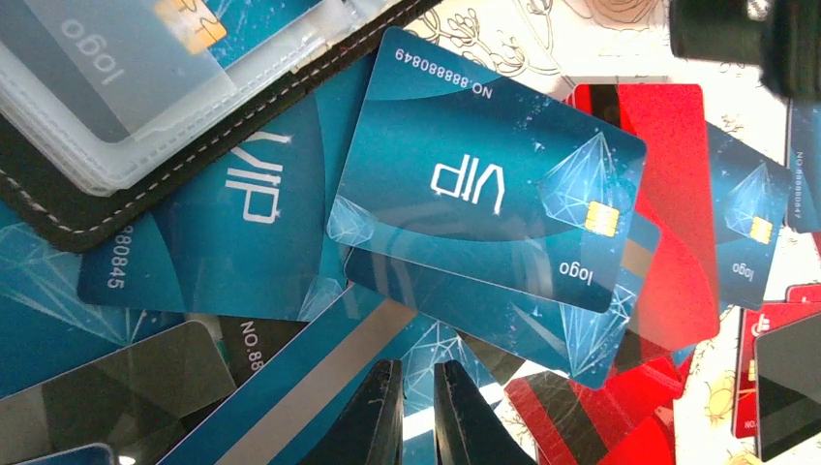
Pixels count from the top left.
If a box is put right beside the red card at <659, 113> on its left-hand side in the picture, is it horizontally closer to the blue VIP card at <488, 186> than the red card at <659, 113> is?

yes

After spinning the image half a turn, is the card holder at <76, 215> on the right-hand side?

yes

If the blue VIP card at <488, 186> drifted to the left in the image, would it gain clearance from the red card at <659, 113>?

yes

